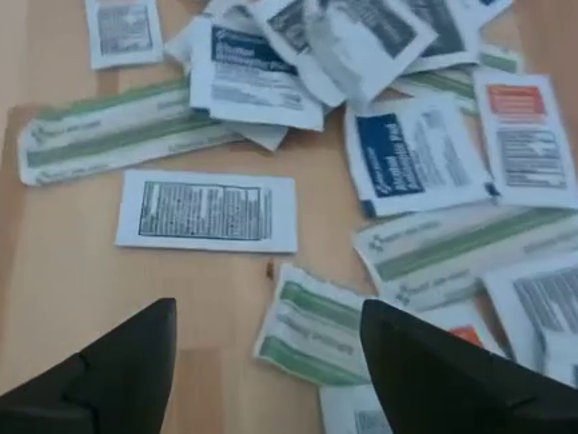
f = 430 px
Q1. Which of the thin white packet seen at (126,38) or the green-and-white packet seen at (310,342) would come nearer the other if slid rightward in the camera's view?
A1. the thin white packet

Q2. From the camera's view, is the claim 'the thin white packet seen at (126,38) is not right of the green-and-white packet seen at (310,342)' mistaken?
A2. no

